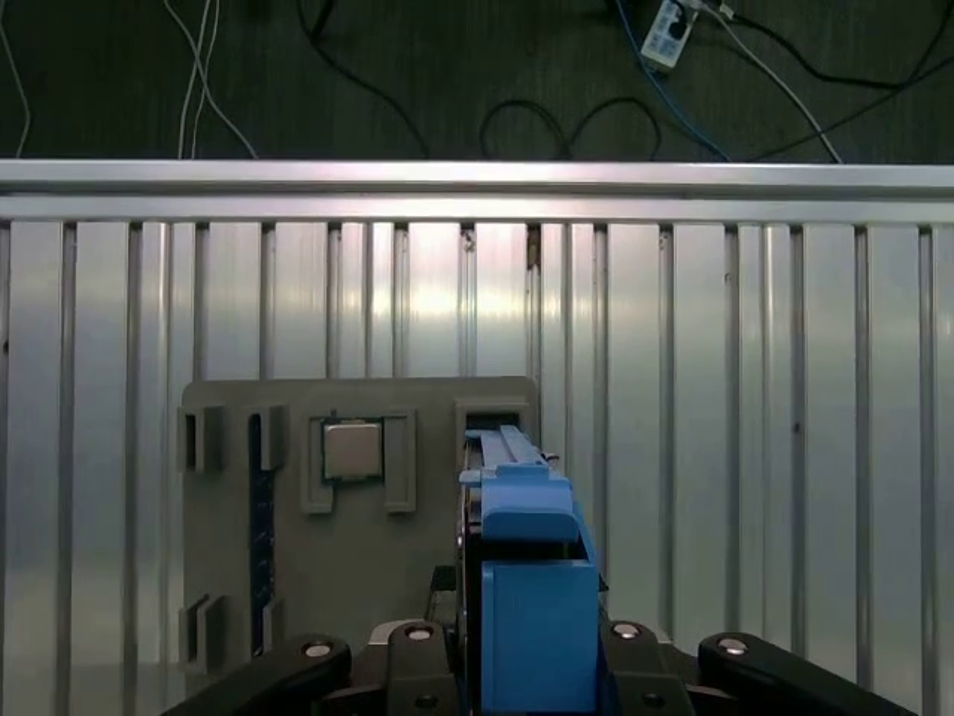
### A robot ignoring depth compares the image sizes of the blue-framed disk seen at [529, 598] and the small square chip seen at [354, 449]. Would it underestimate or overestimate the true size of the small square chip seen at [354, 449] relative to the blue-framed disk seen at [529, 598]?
underestimate

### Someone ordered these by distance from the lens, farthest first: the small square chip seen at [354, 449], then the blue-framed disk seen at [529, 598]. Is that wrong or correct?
correct

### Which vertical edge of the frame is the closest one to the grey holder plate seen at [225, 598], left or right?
left

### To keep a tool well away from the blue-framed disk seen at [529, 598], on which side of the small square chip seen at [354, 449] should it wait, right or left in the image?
left

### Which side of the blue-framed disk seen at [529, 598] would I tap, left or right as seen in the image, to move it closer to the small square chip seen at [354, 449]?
right

